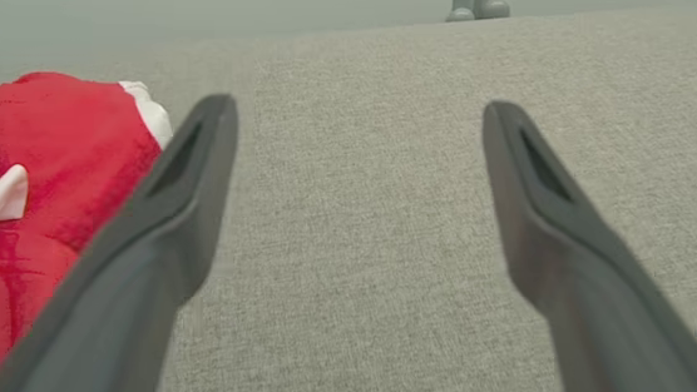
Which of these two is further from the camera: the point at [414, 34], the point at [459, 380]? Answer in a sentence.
The point at [414, 34] is further away.
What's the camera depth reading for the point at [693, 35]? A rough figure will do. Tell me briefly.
Maybe 45 centimeters.
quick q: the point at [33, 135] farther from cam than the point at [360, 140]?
no
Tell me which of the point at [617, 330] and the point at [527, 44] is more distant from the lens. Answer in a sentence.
I think the point at [527, 44].
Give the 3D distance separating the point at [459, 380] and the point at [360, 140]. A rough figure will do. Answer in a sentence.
That's roughly 14 centimeters.
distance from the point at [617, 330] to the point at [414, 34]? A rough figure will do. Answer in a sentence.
I get 40 centimeters.
